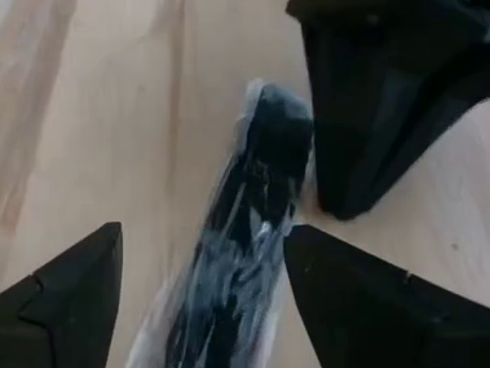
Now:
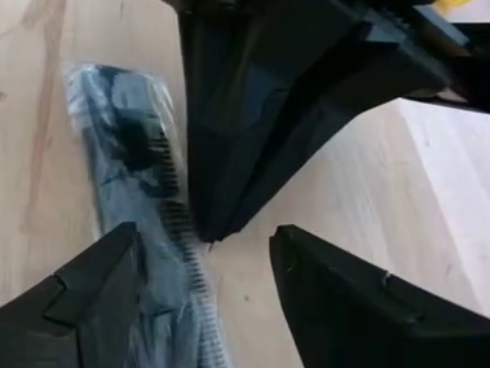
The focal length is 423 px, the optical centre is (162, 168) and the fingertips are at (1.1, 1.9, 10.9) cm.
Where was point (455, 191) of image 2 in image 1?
out of view
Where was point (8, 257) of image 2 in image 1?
[158, 216]
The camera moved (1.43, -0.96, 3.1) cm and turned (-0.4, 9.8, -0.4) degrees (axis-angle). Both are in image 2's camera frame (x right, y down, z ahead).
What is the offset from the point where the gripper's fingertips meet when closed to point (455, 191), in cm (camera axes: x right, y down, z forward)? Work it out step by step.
Match in image 1: out of view, so can't triangulate
Depth by eye: about 22.4 cm
Right of the camera: about 15.7 cm
Down from the camera: about 1.2 cm
From the fingertips = (right, down, depth) - fingertips = (15.7, 1.2, 22.4) - (1.1, 1.9, 10.9) = (14.6, -0.7, 11.5) cm
Would closing now pinch that exact spot? no
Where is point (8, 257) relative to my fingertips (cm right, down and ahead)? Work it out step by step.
Match in image 1: (158, 216)
Lens distortion: small
Without the rotation = (158, 216) rotated by (0.4, -9.8, 0.4) degrees = (85, 213)
Parallax in x = 85 - 8 = 77 px
Pixels from centre = 85 - 162 = -77 px
Depth = (focal length * move right - pixels from centre * move ahead) / parallax = (423 * 1.43 - (-77) * 3.1) / 77 = (604.89 - (-238.7)) / 77 = 843.59 / 77 = 11.0 cm
Right of the camera = (x - centre x) * depth / focal length = (8 - 162) * 11.0 / 423 = -4.0 cm
Down from the camera = (y - centre y) * depth / focal length = (257 - 168) * 11.0 / 423 = 2.3 cm
From the fingertips = (right, down, depth) - fingertips = (-4.0, 2.3, 11.0) - (1.1, 1.9, 10.9) = (-5.1, 0.4, 0.1) cm
Would closing now pinch that exact spot? no
